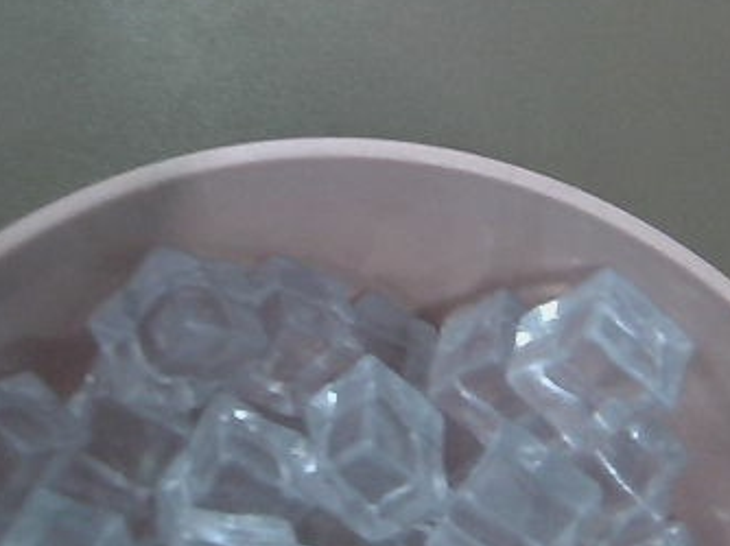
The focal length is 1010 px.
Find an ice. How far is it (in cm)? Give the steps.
Location: (377, 431)
Edge pixels: (329, 387), (429, 517)
Apparent size = √((429 − 329)² + (517 − 387)²) = 164 px
True size ≈ 2.9 cm
Distance from the camera = focal length × true size ÷ apparent size = 1010 × 2.9 ÷ 164 = 17.9 cm
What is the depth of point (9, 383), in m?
0.177
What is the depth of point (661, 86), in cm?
29.8
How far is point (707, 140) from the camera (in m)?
0.295
